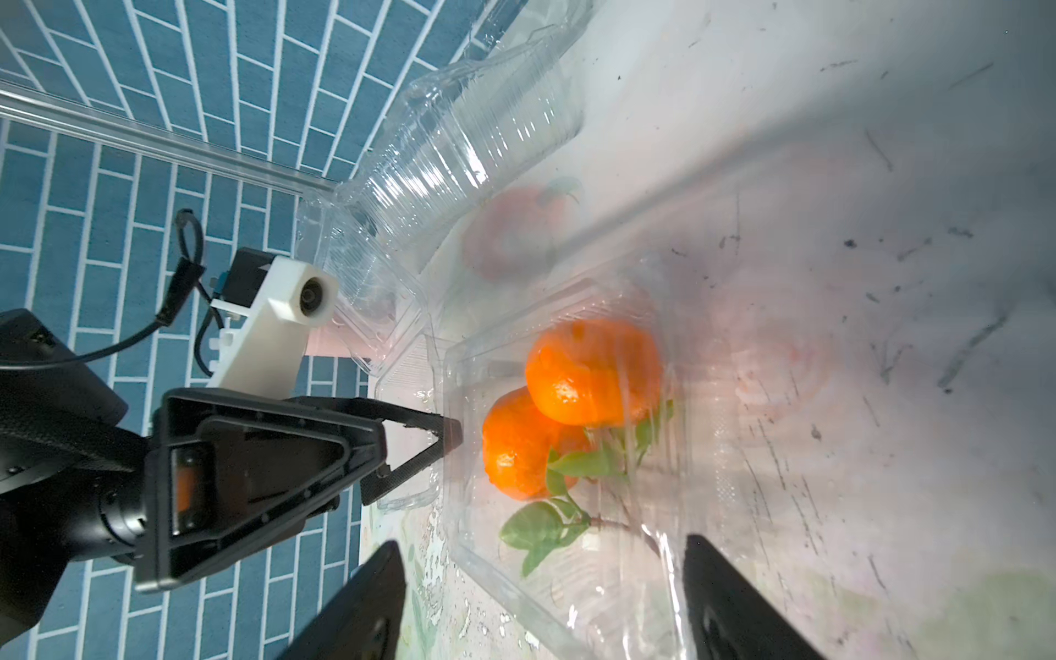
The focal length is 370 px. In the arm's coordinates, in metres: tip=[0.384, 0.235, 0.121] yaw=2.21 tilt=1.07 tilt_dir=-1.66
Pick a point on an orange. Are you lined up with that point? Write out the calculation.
Orange: at (522, 434)
Where the gripper would land if lowered vertically: (742, 495)
Gap right in the image ~ -0.070 m
Gap up in the image ~ 0.022 m
Image right, in the arm's axes = (cos(yaw), sin(yaw)) = (cos(2.21), sin(2.21)) = (-0.597, 0.803)
Image up, in the arm's axes = (-sin(yaw), cos(yaw)) = (-0.803, -0.597)
Move = gap right * image right + gap up * image up = -0.070 * (-0.597, 0.803) + 0.022 * (-0.803, -0.597) = (0.024, -0.069) m
Target = tip + move = (0.384, 0.235) + (0.024, -0.069) = (0.408, 0.166) m
Distance to move = sqrt(0.024**2 + (-0.069)**2) = 0.073 m
Lined up (within 0.02 m)? 0.073 >= 0.02, so no
